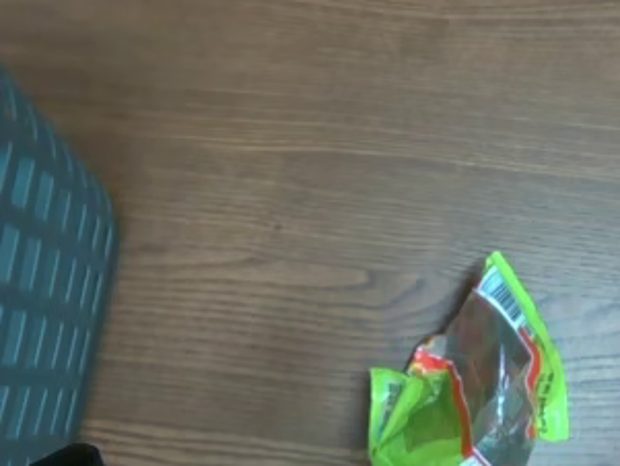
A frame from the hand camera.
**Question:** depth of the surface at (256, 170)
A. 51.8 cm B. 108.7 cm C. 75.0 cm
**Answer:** A.

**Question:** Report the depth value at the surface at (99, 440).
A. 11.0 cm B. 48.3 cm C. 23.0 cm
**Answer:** B.

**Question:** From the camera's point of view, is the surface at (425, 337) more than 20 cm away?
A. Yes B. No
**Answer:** A.

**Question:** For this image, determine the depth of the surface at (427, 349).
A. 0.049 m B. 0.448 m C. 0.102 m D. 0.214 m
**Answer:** B.

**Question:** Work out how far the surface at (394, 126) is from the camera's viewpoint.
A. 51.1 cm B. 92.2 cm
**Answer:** A.

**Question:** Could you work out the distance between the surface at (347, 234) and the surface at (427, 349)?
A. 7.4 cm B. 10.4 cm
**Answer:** B.

